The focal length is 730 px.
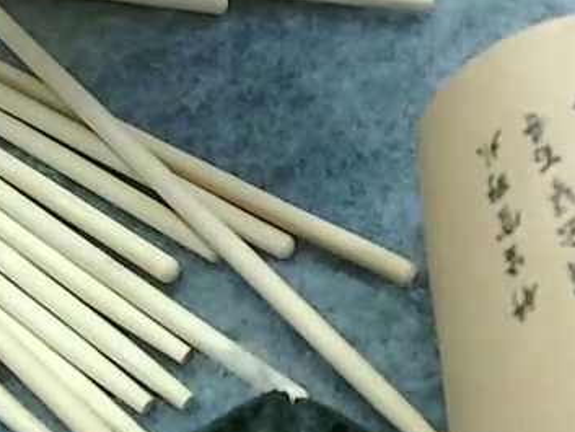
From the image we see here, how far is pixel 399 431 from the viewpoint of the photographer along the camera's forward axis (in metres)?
0.142

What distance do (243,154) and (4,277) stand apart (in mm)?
60

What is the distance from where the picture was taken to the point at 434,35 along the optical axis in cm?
18.0

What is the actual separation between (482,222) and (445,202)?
11 mm

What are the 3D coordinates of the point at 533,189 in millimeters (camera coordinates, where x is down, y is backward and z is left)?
(-4, -104, -35)

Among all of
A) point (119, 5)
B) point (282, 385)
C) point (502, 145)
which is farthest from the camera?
point (119, 5)

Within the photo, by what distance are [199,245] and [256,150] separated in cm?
2.7

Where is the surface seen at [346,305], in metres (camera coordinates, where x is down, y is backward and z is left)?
(0.019, -0.157, -0.013)

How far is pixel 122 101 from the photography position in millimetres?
185

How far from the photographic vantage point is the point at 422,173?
0.128 meters

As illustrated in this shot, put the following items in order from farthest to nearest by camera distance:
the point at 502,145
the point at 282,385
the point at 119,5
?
the point at 119,5 → the point at 282,385 → the point at 502,145

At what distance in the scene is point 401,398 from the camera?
14.4 cm

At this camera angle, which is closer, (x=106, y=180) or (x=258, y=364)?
(x=258, y=364)

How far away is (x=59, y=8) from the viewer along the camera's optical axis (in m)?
0.199

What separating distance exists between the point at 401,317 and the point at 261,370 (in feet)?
0.104

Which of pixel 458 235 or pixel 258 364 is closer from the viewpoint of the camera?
pixel 458 235

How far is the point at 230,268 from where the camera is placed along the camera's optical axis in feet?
0.540

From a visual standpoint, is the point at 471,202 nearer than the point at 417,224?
Yes

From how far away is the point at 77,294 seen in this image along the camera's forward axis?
0.165 m

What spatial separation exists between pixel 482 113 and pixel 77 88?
10.1 cm

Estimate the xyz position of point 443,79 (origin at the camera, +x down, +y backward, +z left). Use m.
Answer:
(-0.032, -0.175, -0.037)

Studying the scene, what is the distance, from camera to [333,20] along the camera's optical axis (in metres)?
0.186
